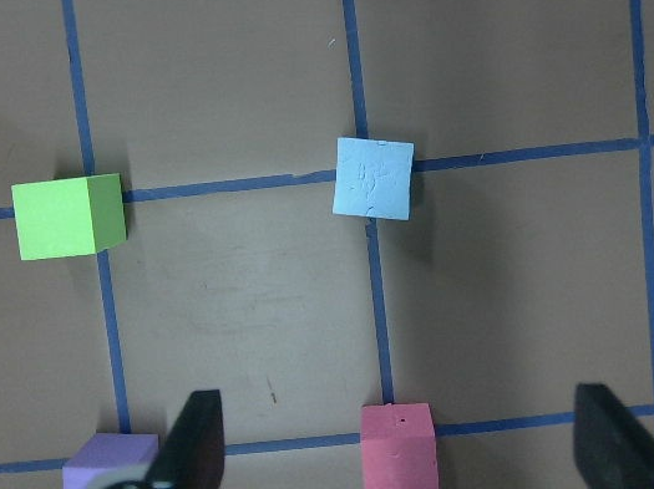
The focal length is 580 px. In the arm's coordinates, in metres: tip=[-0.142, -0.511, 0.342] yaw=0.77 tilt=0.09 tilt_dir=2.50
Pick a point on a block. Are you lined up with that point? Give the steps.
Block: pixel (67, 218)
Where the gripper would land: (373, 247)
Error right in the image ≈ -0.237 m
Error up in the image ≈ 0.034 m
Image right, in the arm's axes = (cos(yaw), sin(yaw)) = (cos(0.77), sin(0.77)) = (0.718, 0.696)
Image up, in the arm's axes = (-sin(yaw), cos(yaw)) = (-0.696, 0.718)
Move = error right · image right + error up · image up = -0.237 · (0.718, 0.696) + 0.034 · (-0.696, 0.718) = (-0.194, -0.141) m
Target = tip + move = (-0.142, -0.511) + (-0.194, -0.141) = (-0.336, -0.652) m
Distance to move = √((-0.194)² + (-0.141)²) = 0.240 m
Lined up (within 0.02 m)? 0.240 ≥ 0.02, so no
